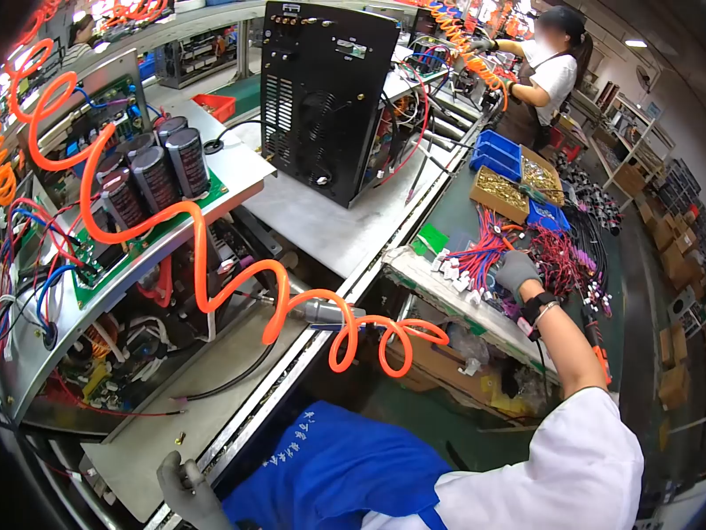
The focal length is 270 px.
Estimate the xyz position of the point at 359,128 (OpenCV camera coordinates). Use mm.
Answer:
(8, -233, 422)

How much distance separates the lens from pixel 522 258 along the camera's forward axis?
0.443 meters

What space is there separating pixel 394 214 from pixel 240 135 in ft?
1.638

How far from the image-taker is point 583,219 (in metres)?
0.731

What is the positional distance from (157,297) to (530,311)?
0.545 meters

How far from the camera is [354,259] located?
53.6cm

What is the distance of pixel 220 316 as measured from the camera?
0.397 m

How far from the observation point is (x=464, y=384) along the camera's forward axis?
78.6 cm

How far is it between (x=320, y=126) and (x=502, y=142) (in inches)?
28.26

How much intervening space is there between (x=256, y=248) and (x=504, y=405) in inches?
36.24

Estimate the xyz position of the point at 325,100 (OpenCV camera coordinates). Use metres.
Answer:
(-0.054, -0.290, 0.420)

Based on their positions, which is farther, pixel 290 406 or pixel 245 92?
pixel 245 92

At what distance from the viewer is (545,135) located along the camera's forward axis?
3.189 feet

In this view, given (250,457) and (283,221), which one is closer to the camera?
(250,457)

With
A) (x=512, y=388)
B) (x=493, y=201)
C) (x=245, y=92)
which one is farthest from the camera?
(x=245, y=92)

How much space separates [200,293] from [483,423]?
1256 mm

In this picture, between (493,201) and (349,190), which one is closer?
(349,190)

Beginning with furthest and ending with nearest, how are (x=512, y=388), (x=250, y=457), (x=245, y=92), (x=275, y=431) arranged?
1. (x=245, y=92)
2. (x=512, y=388)
3. (x=275, y=431)
4. (x=250, y=457)

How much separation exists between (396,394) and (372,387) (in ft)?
0.356

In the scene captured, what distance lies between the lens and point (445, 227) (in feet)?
1.934

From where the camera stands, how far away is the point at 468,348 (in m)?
0.744

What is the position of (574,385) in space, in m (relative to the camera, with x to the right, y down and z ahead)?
(0.301, 0.172, 0.255)

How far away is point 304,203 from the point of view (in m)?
0.592
